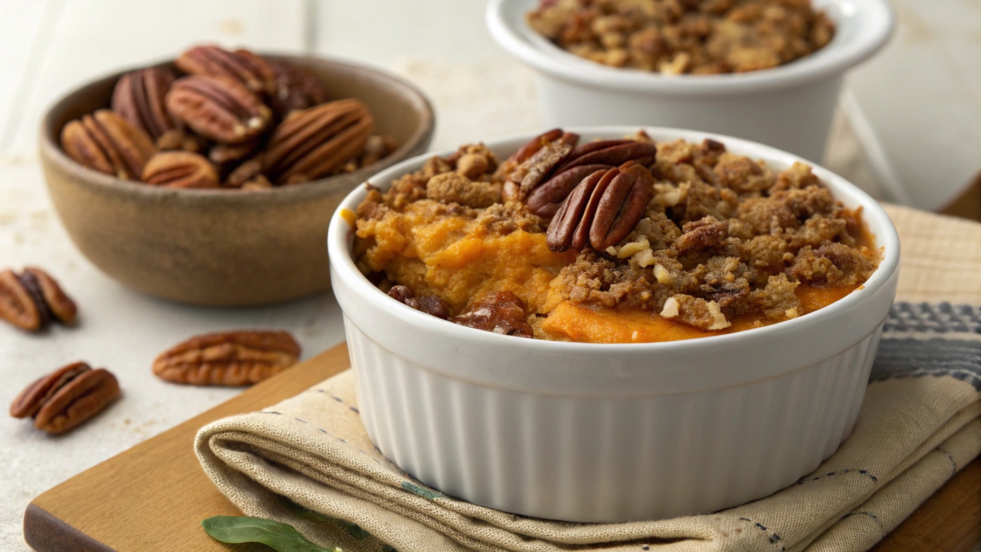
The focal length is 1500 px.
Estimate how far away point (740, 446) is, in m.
0.301
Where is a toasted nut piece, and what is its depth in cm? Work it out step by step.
Position in the image: (228, 358)
Endpoints: (153, 366), (298, 350)
Span in the image = √((298 − 153)² + (366 − 350)²) = 146 px
Actual span ≈ 3.8 cm
Distance = focal length × actual span / span in the image = 1500 × 3.8 / 146 = 39.0 cm
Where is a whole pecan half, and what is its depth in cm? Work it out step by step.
Position in the image: (565, 167)
Endpoints: (504, 185), (654, 144)
Span in the image = √((654 − 504)² + (185 − 144)²) = 156 px
Actual span ≈ 3.4 cm
Distance = focal length × actual span / span in the image = 1500 × 3.4 / 156 = 32.7 cm
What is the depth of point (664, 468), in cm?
30.0
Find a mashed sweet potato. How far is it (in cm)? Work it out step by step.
Position in the image: (633, 283)
Endpoints: (358, 248), (876, 252)
Span in the image = √((876 − 358)² + (252 − 248)²) = 518 px
Actual span ≈ 10.8 cm
Distance = focal length × actual span / span in the image = 1500 × 10.8 / 518 = 31.3 cm
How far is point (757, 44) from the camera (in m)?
0.447
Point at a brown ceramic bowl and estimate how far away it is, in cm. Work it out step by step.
Position in the image: (222, 221)
Endpoints: (71, 238), (428, 147)
Span in the image = √((428 − 71)² + (238 − 147)²) = 368 px
Actual span ≈ 9.8 cm
Distance = focal length × actual span / span in the image = 1500 × 9.8 / 368 = 39.9 cm
